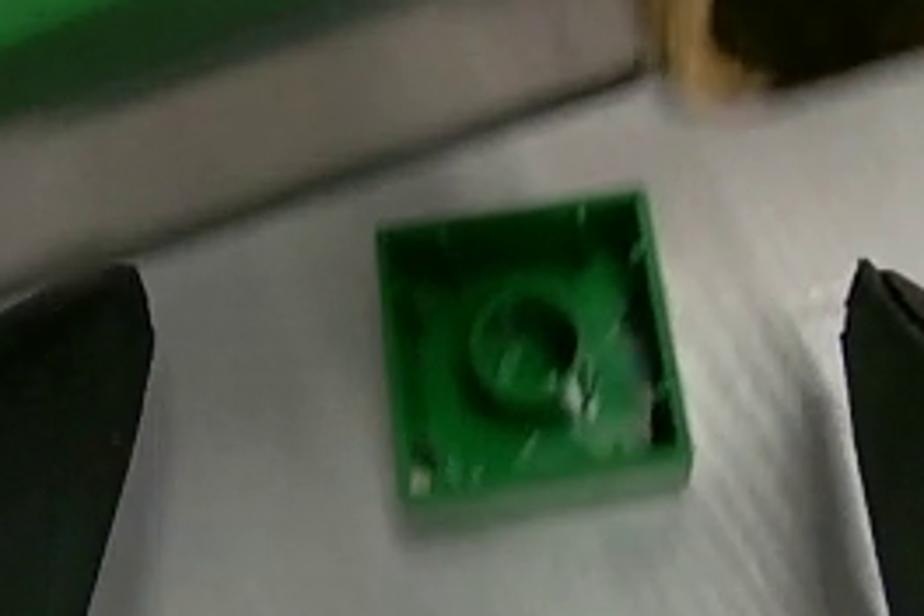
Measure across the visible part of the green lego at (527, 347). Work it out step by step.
Actual size ~ 3.4 cm
Edges: (510, 215), (548, 503)
Size in the image = sqrt((548 - 510)**2 + (503 - 215)**2) = 290 px
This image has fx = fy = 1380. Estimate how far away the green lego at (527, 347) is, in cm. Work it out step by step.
Distance = focal length * actual size / size in the image = 1380 * 3.4 / 290 = 16.2 cm
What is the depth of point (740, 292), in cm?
17.5
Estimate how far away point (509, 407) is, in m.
0.157
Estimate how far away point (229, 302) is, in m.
0.180
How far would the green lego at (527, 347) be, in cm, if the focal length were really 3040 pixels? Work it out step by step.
Distance = focal length * actual size / size in the image = 3040 * 3.4 / 290 = 35.6 cm
